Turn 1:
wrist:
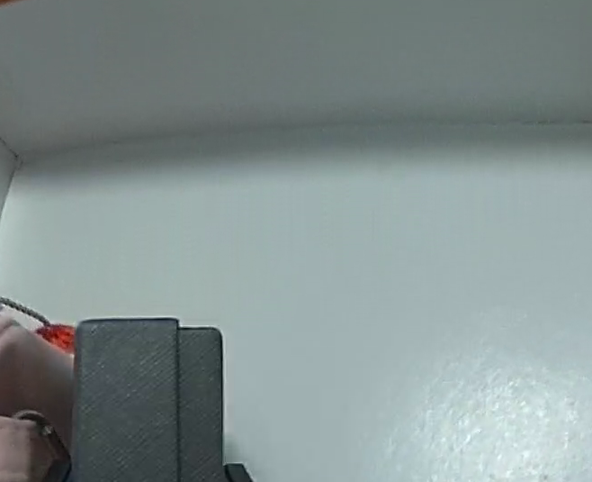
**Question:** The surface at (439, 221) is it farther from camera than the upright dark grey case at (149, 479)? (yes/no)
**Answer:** yes

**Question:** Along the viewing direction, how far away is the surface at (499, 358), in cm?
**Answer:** 23.0

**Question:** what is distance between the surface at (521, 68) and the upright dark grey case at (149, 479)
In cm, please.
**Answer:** 20.2

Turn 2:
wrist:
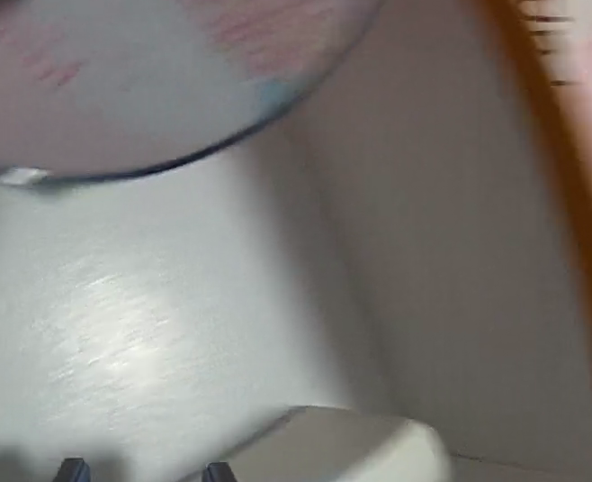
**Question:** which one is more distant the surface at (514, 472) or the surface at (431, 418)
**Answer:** surface at (431, 418)

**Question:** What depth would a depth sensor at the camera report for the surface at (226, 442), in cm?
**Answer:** 23.8

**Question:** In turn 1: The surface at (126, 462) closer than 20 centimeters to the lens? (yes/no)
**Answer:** yes

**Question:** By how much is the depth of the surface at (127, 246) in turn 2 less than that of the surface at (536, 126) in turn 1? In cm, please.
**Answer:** 3.9

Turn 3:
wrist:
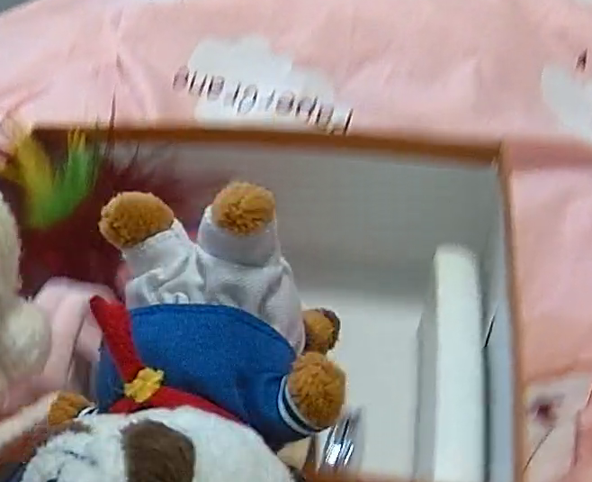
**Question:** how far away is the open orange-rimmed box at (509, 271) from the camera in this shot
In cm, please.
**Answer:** 30.0

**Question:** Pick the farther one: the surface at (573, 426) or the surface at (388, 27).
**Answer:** surface at (388, 27)

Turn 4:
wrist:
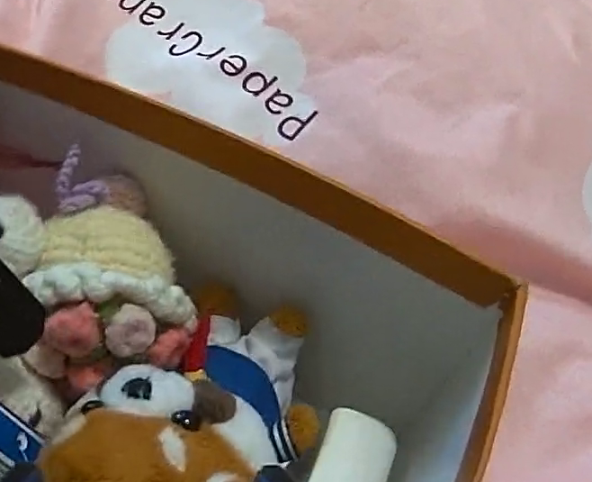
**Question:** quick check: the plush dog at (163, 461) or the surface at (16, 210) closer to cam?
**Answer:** plush dog at (163, 461)

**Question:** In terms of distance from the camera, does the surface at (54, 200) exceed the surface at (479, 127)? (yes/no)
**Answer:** no

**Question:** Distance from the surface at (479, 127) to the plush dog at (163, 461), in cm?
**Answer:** 29.1

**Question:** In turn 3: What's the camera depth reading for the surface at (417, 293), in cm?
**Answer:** 43.3

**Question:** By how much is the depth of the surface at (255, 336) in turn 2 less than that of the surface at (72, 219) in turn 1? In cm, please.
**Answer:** 3.8

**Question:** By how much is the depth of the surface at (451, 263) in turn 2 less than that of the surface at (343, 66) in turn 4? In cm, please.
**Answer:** 18.4

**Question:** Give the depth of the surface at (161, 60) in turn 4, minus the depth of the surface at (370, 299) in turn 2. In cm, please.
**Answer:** 14.5

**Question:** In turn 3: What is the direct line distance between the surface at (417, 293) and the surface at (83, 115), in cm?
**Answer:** 31.1

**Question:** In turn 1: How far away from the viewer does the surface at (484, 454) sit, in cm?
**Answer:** 21.5

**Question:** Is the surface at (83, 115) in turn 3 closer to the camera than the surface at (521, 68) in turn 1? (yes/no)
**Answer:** no

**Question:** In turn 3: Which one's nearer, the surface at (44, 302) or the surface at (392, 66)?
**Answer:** surface at (44, 302)

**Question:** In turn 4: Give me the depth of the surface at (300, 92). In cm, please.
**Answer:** 39.7

